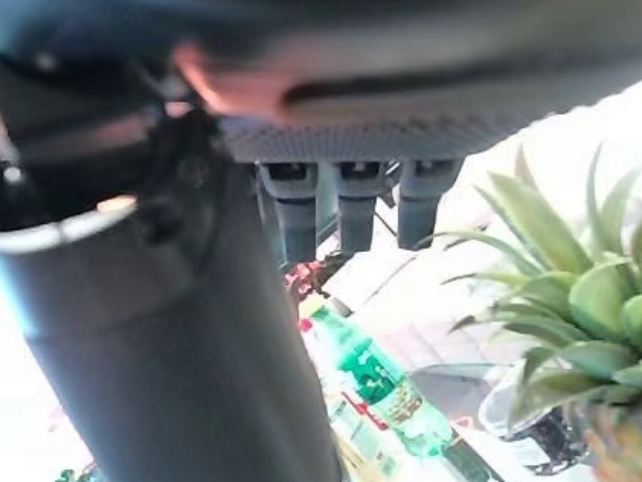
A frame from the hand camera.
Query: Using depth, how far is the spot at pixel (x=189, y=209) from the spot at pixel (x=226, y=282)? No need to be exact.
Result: Around 1 centimetre.
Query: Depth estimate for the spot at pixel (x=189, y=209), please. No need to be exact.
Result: It's about 6 centimetres away.
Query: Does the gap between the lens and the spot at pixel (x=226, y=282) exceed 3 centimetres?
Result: Yes.
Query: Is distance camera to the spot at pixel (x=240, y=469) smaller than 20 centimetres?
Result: Yes.
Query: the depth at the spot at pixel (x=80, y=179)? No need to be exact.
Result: 5 centimetres from the camera.
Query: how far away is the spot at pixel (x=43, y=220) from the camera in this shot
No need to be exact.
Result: About 6 centimetres.
